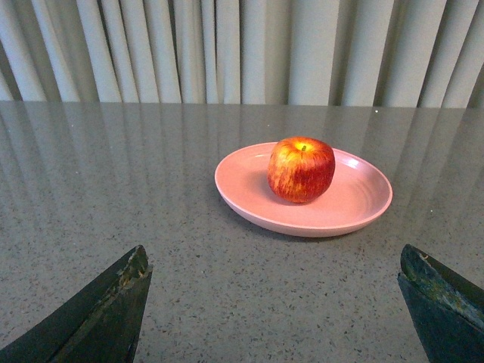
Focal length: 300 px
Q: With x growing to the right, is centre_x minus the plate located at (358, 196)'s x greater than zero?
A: no
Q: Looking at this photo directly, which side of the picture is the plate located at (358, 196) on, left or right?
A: right
